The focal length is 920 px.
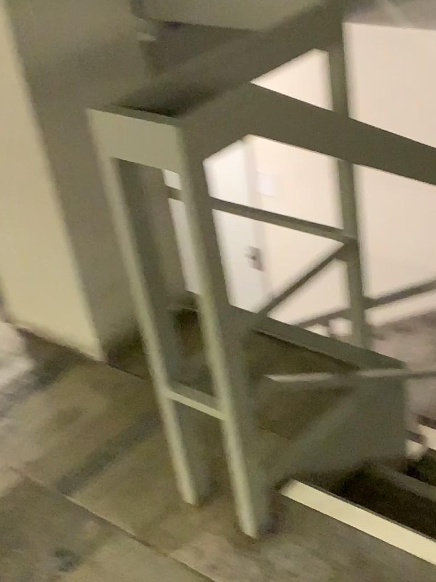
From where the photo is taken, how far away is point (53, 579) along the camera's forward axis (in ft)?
6.11

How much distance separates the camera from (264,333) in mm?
2181

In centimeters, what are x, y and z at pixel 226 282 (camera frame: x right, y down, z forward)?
(2, -2, 232)

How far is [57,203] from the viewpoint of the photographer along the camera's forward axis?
2357 millimetres

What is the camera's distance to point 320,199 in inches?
93.7

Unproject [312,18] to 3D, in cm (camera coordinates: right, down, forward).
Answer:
(20, -57, 195)

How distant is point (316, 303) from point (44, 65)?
921 mm

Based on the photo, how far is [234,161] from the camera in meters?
2.35

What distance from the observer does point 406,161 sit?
2007mm

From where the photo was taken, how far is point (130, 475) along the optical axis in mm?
2108

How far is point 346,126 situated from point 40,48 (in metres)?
0.78

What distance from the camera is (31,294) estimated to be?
261 cm

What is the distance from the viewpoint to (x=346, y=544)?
1.83 meters

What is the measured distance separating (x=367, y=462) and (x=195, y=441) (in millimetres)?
493

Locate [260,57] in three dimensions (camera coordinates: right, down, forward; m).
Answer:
(0.08, -0.46, 1.83)
